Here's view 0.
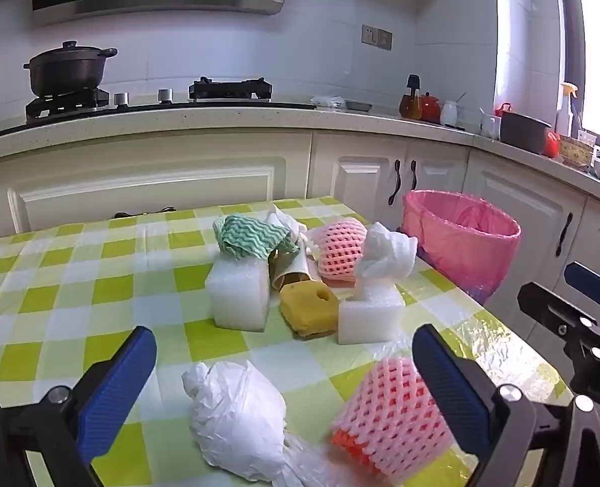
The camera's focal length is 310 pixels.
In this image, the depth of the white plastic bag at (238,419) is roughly 0.160 metres.
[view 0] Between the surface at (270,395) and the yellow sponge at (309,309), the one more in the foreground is the surface at (270,395).
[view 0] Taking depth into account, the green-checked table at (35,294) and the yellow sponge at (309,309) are 0.362 metres apart.
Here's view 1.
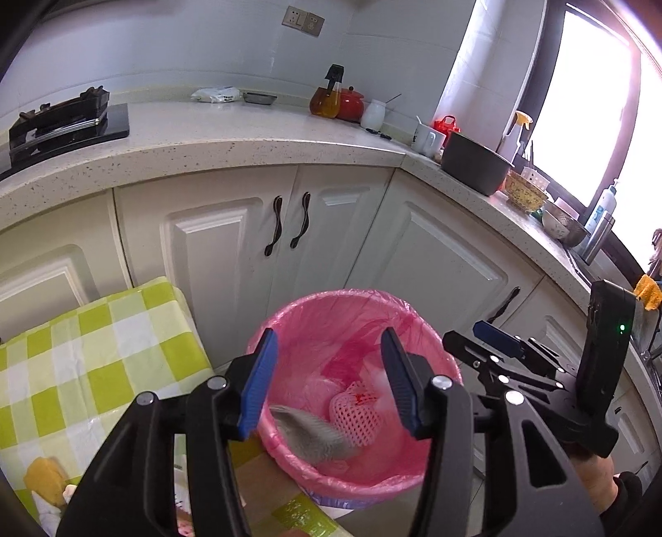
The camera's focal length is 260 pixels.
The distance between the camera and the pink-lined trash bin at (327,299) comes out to 0.306 metres.
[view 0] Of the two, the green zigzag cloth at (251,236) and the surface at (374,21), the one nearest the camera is the green zigzag cloth at (251,236).
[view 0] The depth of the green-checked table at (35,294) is 0.299 metres.
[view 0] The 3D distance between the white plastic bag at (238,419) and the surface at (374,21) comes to 1.529 metres.
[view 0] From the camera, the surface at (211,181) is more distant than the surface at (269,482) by 0.443 metres.
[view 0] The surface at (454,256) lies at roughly 0.448 metres from the camera.
